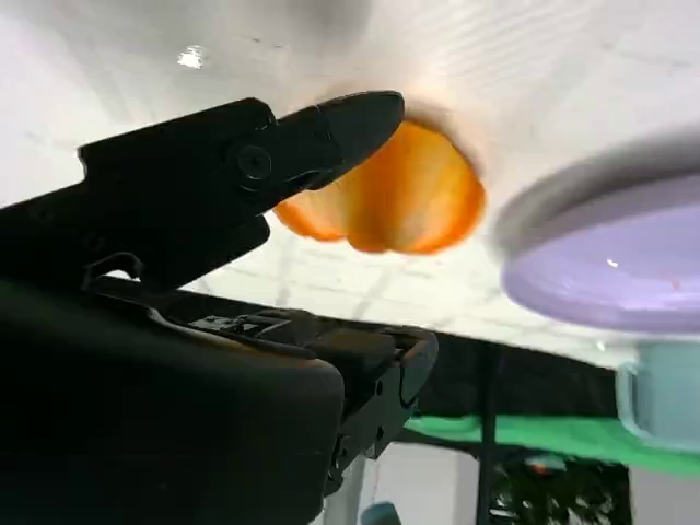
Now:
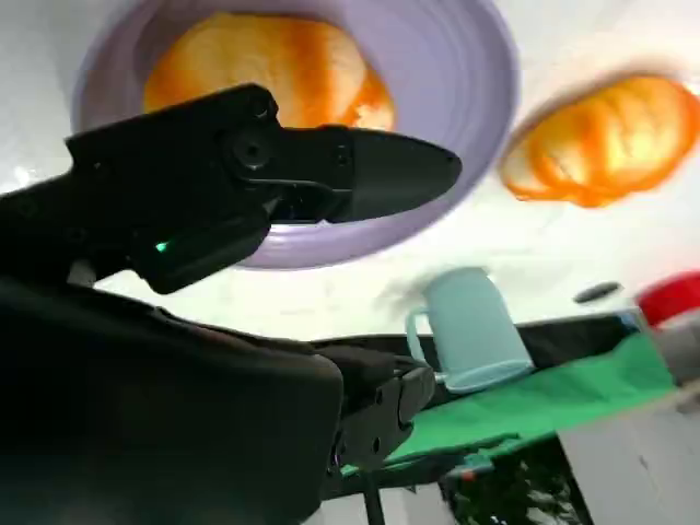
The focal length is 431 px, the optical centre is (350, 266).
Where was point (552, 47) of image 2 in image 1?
out of view
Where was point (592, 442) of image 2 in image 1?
[666, 481]
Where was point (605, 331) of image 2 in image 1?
out of view
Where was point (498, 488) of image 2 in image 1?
[539, 477]
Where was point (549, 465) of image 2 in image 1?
[603, 481]
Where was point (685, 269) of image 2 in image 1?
out of view
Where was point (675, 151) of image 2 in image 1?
out of view
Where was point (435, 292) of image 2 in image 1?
[655, 352]
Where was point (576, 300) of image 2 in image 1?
out of view
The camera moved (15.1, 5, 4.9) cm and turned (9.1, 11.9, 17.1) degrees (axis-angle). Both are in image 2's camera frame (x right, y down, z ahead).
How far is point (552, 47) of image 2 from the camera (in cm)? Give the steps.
Same point in image 1: out of view, so can't triangulate
Depth by eye ≈ 20.8 cm
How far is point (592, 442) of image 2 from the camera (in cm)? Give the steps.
Same point in image 1: (666, 481)
Lens distortion: small
With the camera's turn undone = (666, 481) rotated by (-9.1, -11.9, -17.1) degrees = (616, 449)
Shift in x = 616 − 592 = 24 px
Pixels from centre = 616 − 350 = 266 px
Depth = (focal length × move right − pixels from centre × move ahead) / shift = (431 × 15.1 − 266 × 4.9) / 24 = (6508.1 − 1303.4) / 24 = 5204.7 / 24 = 216.9 cm
